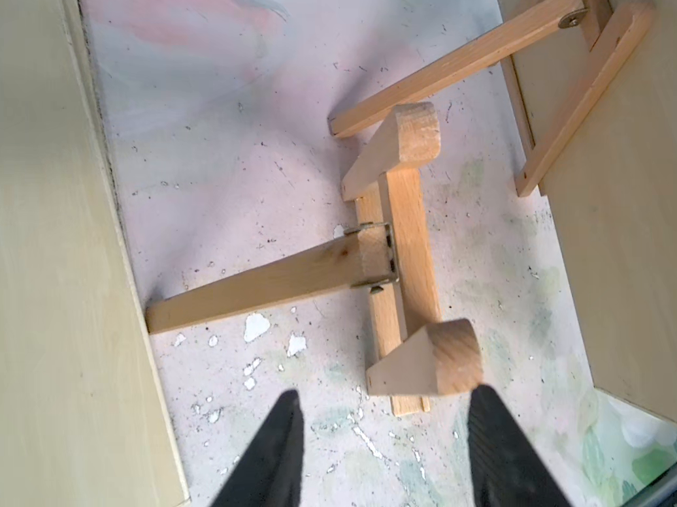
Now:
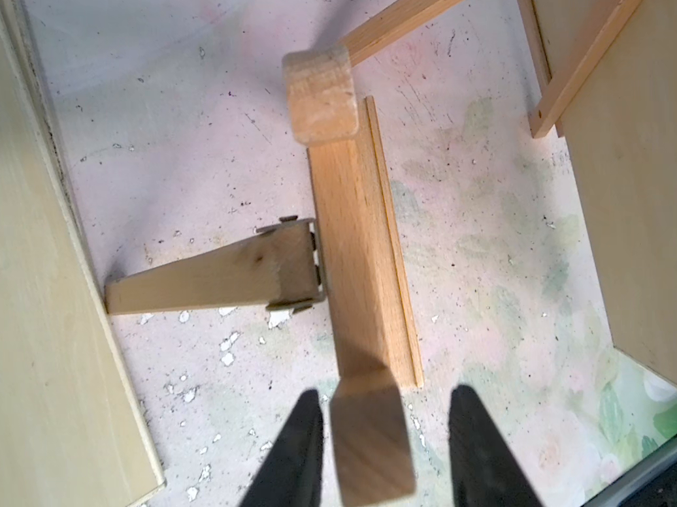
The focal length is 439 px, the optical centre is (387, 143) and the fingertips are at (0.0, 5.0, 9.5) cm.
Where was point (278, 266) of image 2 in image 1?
[362, 256]
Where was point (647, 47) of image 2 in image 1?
[613, 121]
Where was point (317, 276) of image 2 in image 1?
[391, 266]
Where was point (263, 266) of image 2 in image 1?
[348, 258]
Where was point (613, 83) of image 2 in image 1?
[588, 151]
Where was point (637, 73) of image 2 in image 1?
[606, 141]
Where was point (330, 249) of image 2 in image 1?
[402, 245]
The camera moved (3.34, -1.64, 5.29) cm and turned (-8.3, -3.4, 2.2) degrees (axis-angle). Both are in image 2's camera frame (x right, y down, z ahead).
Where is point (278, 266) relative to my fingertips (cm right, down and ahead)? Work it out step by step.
In image 1: (362, 256)
Lens distortion: small
Without the rotation = (362, 256) rotated by (8.3, 3.4, -2.2) degrees = (391, 190)
Parallax in x = 391 - 278 = 113 px
Pixels from centre = 391 - 387 = 4 px
Depth = (focal length · move right - pixels from centre · move ahead) / parallax = (439 · 3.34 - 4 · 5.29) / 113 = (1466.26 - 21.16) / 113 = 1445.1 / 113 = 12.8 cm
Right of the camera ≈ -3.1 cm
Down from the camera ≈ 3.3 cm
Offset = (right, down, depth) - fingertips = (-3.1, 3.3, 12.8) - (0.0, 5.0, 9.5) = (-3.1, -1.7, 3.3) cm
Between the fingers? no
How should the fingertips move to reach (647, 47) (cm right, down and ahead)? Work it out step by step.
In image 1: (613, 121)
Lens distortion: small
Without the rotation = (613, 121) rotated by (8.3, 3.4, -2.2) degrees = (650, 45)
Parallax in x = 650 - 647 = 3 px, too small to triangulate
Depth by eye ≈ 24.9 cm
Right of the camera ≈ 14.8 cm
Down from the camera ≈ -5.1 cm
Offset = (right, down, depth) - fingertips = (14.8, -5.1, 24.9) - (0.0, 5.0, 9.5) = (14.8, -10.1, 15.4) cm
Between the fingers? no
